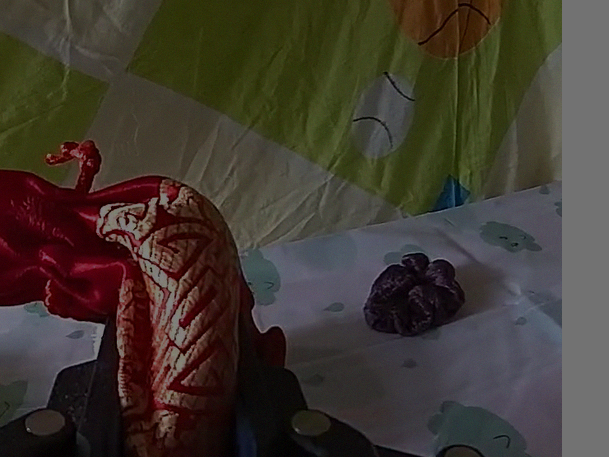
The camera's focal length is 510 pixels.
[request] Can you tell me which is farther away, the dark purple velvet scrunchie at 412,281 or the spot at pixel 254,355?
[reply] dark purple velvet scrunchie at 412,281
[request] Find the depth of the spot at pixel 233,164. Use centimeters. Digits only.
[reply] 42
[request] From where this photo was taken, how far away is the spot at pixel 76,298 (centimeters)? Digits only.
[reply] 12
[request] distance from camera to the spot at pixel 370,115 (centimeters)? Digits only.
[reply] 42
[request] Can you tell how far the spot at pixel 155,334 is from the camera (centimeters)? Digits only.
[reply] 9
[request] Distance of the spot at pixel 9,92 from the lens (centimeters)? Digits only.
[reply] 33
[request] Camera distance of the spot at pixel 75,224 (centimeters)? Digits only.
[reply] 12
